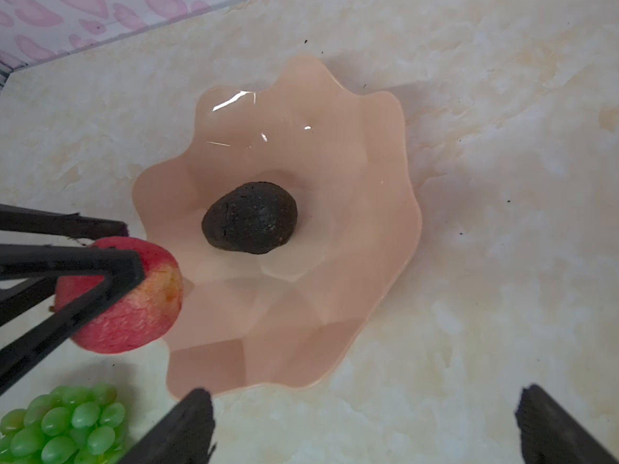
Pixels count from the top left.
> In the camera image, is it false that the red fruit near (139, 319) isn't on the dark bumpy avocado's left? Format: JSON
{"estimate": "yes"}
> If the dark bumpy avocado rolls and bumps the red fruit near (139, 319), does the red fruit near (139, 319) get pushed left or right as the camera sees it? Format: JSON
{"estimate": "left"}
